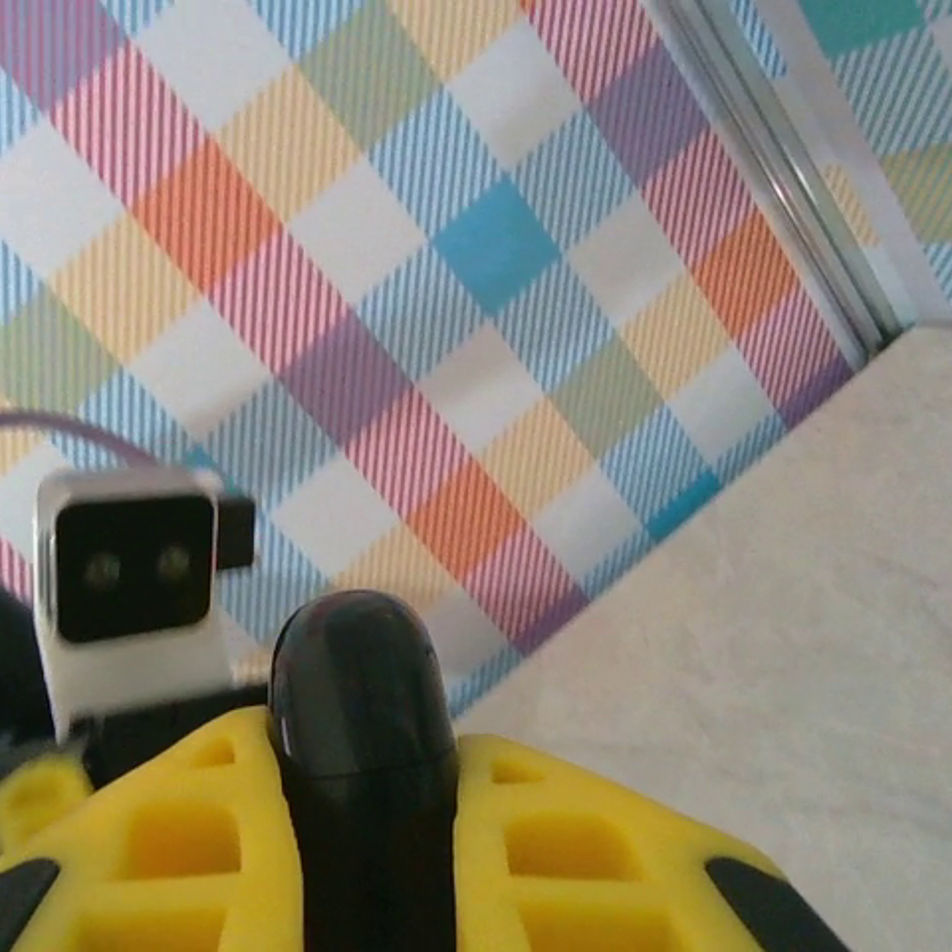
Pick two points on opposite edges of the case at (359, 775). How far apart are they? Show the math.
True span ~ 1.7 cm
Opposite edges: (287, 785), (456, 764)
Apparent span = sqrt((456 - 287)**2 + (785 - 764)**2) = 170 px
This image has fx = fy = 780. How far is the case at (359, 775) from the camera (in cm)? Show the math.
Depth = focal length * true span / apparent span = 780 * 1.7 / 170 = 7.8 cm
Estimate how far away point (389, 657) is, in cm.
8.1
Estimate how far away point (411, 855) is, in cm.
6.3
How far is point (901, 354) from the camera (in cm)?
68.2
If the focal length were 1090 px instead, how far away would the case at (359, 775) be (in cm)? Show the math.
Depth = focal length * true span / apparent span = 1090 * 1.7 / 170 = 10.9 cm
